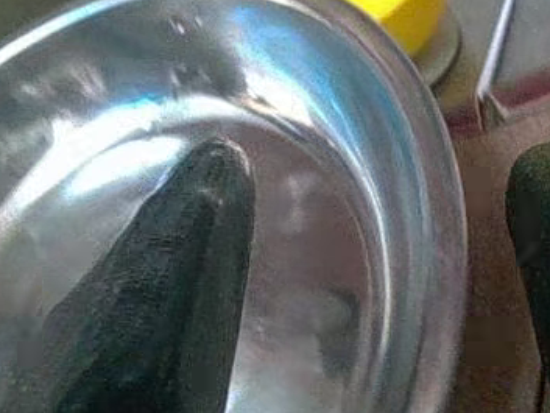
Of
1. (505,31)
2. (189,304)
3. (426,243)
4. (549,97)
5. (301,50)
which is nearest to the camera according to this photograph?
(189,304)

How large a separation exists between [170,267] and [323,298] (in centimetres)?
7.3

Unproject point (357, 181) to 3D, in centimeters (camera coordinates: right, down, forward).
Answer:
(1.8, -0.6, 13.9)

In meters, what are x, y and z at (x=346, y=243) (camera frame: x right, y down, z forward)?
(0.016, 0.008, 0.141)

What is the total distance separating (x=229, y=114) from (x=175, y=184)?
0.087 metres

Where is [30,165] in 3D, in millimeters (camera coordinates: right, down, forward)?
(-71, -12, 191)

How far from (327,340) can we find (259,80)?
6.7 centimetres

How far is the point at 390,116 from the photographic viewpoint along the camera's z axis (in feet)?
0.380

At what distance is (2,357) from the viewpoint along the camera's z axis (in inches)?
7.10

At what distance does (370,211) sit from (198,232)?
0.211ft

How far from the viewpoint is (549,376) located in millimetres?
90

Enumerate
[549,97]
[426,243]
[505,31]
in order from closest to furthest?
[426,243] → [549,97] → [505,31]

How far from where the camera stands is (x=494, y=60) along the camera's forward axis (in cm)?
31.3

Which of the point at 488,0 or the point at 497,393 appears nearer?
the point at 497,393

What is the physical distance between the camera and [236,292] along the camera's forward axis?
0.096 meters

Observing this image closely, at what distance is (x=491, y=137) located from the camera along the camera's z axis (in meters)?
0.122

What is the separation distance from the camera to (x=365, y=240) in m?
0.138

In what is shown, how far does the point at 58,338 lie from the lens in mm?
65

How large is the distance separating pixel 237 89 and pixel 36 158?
6.6 centimetres

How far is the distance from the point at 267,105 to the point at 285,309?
53 mm

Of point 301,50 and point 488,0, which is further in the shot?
point 488,0

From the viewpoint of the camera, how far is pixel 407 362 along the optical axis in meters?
0.087

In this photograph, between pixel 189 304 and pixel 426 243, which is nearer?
pixel 189 304
